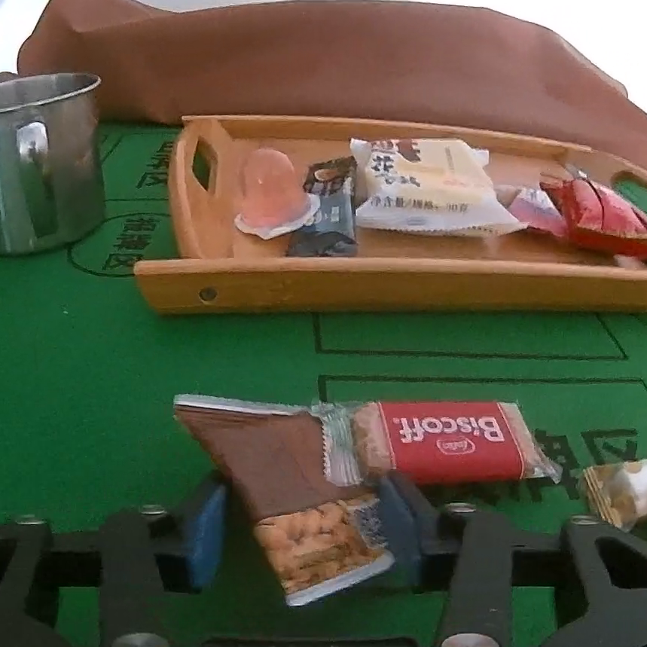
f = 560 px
Would you say the jelly cup is narrower than 2 centimeters?
nope
Answer right or left: where is the white packet at [422, 186] relative to the jelly cup in the photo?
right
From the camera's view, to reach the wooden tray at [431, 284], which way must the steel mug travel horizontally?
right
